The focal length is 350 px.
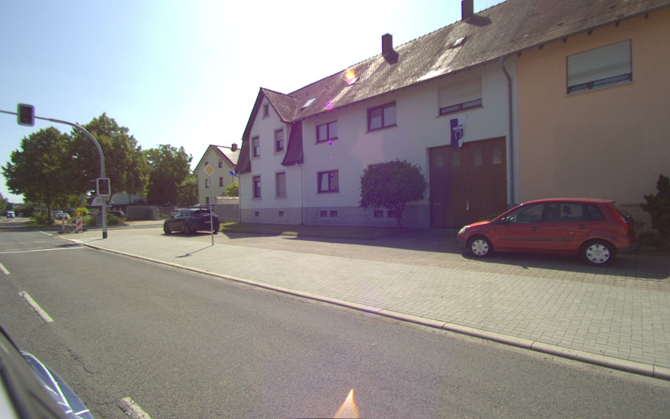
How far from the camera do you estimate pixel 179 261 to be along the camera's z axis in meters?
10.9

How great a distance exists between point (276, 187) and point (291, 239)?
363 inches

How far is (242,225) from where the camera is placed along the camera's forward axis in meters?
28.7

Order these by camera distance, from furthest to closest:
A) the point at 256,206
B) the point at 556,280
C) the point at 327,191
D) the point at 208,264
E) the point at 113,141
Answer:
the point at 113,141, the point at 256,206, the point at 327,191, the point at 208,264, the point at 556,280

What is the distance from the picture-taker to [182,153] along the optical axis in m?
66.3

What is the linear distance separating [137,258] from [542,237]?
12.1 metres

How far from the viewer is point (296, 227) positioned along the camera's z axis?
23.3 meters

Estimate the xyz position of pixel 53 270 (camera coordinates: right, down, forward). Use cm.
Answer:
(-774, 168, 975)

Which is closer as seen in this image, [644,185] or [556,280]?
[556,280]

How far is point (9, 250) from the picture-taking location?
15984 millimetres

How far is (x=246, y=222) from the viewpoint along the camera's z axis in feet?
92.6

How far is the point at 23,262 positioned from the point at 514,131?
1798cm

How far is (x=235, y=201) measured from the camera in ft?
113

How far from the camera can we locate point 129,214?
194 feet

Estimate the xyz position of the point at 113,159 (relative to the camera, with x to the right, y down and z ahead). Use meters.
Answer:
(-24.22, -5.35, 38.99)

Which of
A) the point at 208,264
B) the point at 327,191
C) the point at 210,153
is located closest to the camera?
the point at 208,264

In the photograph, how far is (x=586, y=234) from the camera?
748 centimetres

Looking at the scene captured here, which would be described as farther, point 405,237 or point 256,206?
point 256,206

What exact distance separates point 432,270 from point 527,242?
2.31 m

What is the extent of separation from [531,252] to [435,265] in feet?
7.24

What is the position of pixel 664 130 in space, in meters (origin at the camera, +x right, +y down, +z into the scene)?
(9.85, -2.23, 10.24)

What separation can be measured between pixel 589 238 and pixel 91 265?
13.2 metres

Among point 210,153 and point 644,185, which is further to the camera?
point 210,153
